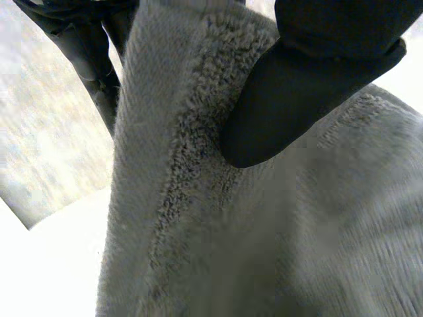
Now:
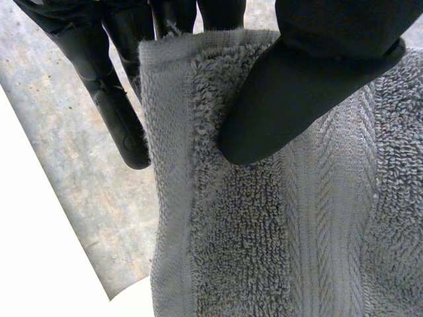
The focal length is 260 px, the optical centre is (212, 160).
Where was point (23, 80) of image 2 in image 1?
out of view
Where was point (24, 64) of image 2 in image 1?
out of view
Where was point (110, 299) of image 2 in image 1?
[29, 228]
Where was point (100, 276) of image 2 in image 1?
[16, 209]
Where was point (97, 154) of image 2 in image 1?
out of view
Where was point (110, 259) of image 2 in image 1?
[25, 192]
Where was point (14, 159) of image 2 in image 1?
out of view
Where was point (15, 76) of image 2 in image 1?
out of view
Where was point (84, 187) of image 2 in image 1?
out of view
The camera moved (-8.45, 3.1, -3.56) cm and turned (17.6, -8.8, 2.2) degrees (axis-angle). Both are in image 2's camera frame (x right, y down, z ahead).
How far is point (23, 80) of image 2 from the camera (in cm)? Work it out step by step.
Match in image 1: out of view, so can't triangulate
Depth ≈ 64.1 cm
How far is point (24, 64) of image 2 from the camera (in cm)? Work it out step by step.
Match in image 1: out of view, so can't triangulate
Depth ≈ 64.3 cm
